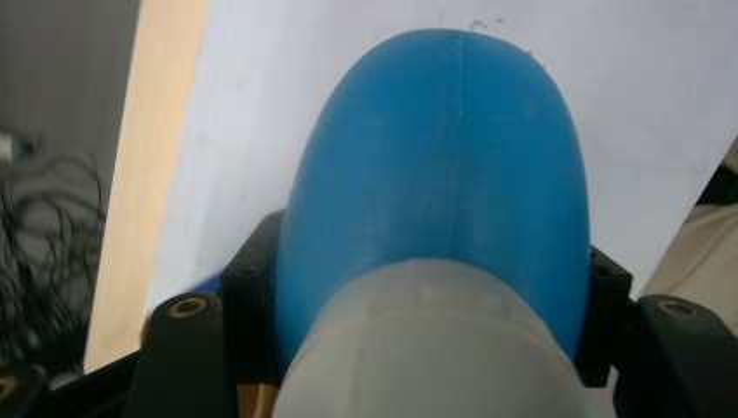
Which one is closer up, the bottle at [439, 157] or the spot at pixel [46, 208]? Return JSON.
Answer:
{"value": "bottle at [439, 157]"}
